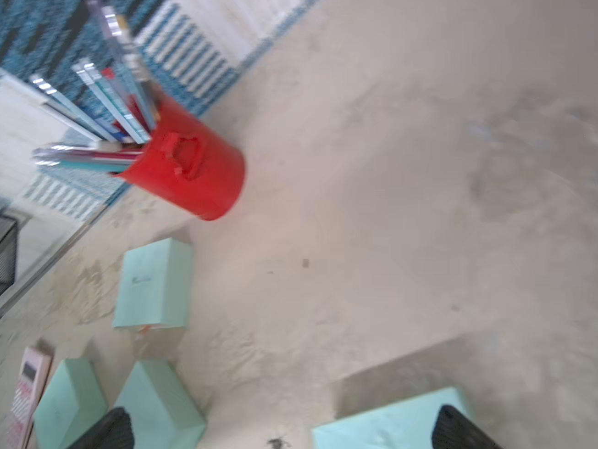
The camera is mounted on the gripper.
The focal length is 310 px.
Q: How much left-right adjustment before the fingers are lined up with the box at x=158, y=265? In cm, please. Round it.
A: left by 14 centimetres
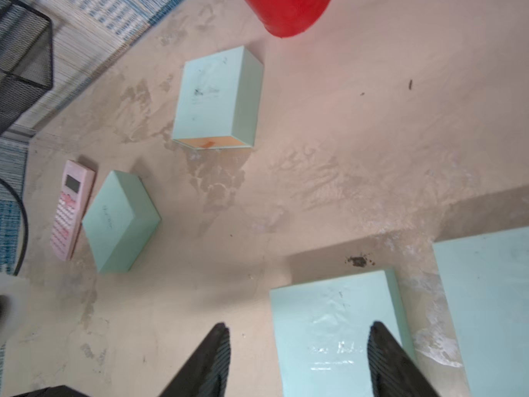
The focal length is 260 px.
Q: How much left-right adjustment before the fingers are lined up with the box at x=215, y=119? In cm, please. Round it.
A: left by 9 centimetres
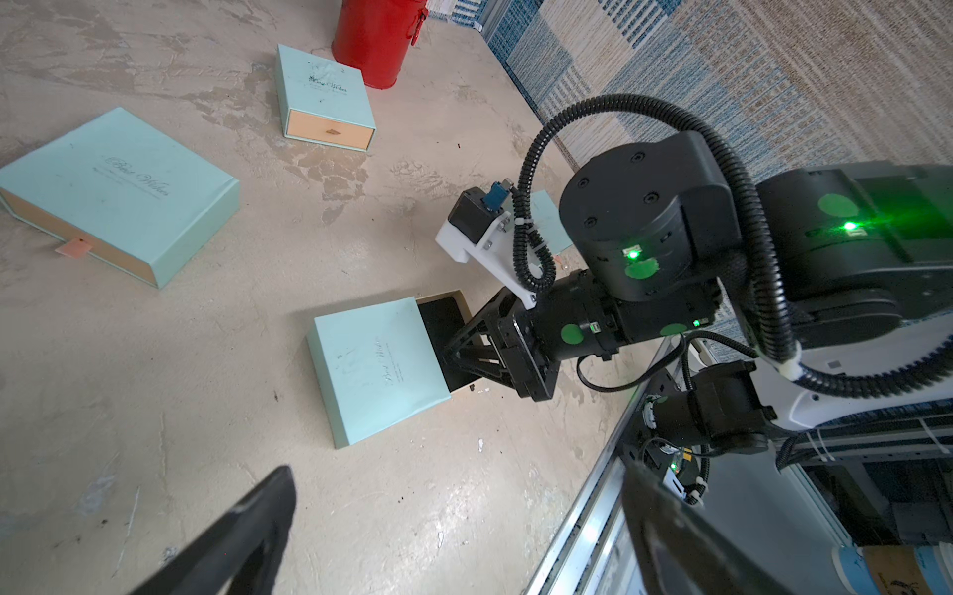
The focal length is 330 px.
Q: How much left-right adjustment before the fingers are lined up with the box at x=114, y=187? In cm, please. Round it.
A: left by 22 centimetres
